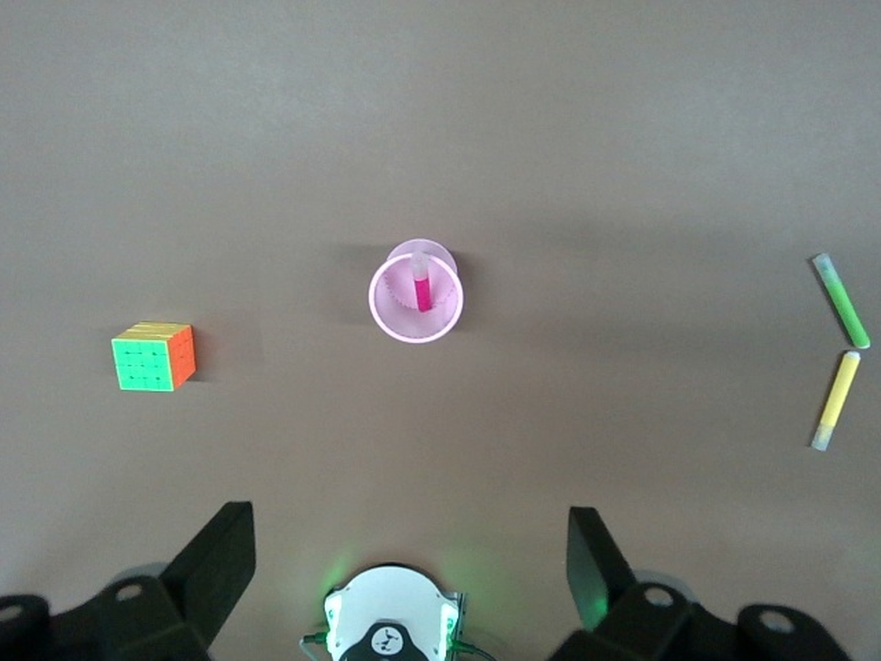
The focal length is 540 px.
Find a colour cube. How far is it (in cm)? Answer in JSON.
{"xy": [154, 357], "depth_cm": 57.2}
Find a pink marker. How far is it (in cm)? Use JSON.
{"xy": [417, 262], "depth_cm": 49.0}
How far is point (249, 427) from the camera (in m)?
0.669
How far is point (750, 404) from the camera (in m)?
0.659
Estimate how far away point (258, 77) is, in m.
0.538
